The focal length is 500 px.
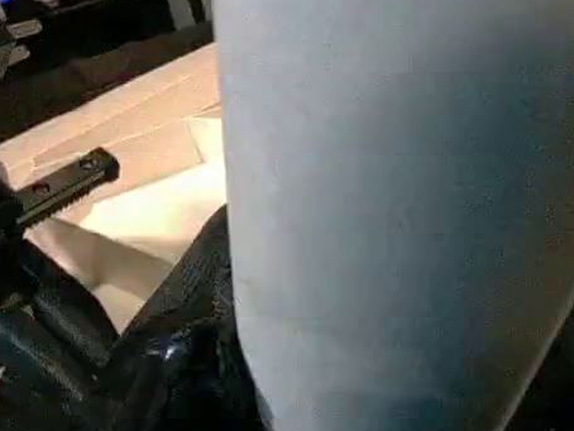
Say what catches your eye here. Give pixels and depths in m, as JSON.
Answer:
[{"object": "tilted leg", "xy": [424, 183], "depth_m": 0.048}]

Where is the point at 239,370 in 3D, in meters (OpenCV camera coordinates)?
(-0.007, 0.022, 0.072)

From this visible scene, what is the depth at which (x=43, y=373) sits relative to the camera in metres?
0.19

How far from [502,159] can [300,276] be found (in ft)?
0.08

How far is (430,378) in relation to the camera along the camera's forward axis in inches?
2.38

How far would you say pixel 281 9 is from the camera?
1.77 inches

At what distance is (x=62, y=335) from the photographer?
19.9cm

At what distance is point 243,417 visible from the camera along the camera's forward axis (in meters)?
0.07

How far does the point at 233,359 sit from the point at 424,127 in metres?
0.04

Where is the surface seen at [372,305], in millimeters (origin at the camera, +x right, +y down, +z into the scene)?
(10, 10, 56)

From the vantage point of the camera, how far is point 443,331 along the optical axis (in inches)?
2.22

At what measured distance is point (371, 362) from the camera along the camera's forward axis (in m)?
0.06

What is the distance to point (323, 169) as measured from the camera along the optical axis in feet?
0.17

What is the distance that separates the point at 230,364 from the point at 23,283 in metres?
0.17

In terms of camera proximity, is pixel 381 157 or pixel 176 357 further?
pixel 176 357

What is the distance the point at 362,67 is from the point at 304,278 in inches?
0.98
